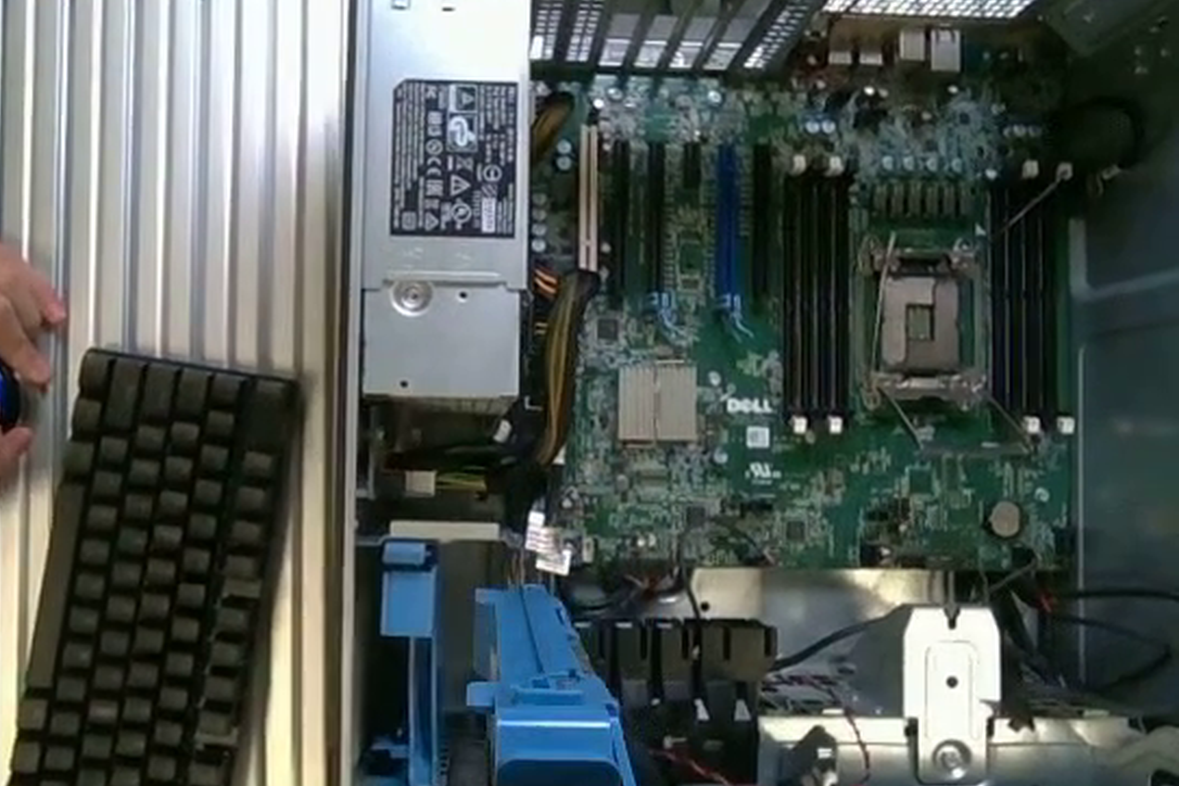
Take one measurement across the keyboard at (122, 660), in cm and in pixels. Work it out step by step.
Real size ≈ 12.0 cm
Edges: (34, 644), (248, 683)
Apparent size = sqrt((248 - 34)^2 + (683 - 644)^2) = 218 px
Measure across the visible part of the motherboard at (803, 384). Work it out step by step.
Real size ≈ 28.5 cm
Edges: (803, 79), (803, 565)
Apparent size = 565 - 79 = 486 px
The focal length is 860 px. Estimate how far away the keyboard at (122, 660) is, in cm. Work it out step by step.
Distance = focal length * real size / apparent size = 860 * 12.0 / 218 = 47.3 cm
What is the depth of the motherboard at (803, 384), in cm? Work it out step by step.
Distance = focal length * real size / apparent size = 860 * 28.5 / 486 = 50.4 cm
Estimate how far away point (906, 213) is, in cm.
49.8
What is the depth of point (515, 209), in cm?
34.5
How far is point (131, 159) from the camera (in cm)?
50.6
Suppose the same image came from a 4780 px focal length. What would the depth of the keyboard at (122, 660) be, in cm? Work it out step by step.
Distance = focal length * real size / apparent size = 4780 * 12.0 / 218 = 263.1 cm
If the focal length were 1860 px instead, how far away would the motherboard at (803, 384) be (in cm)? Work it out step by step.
Distance = focal length * real size / apparent size = 1860 * 28.5 / 486 = 109.1 cm
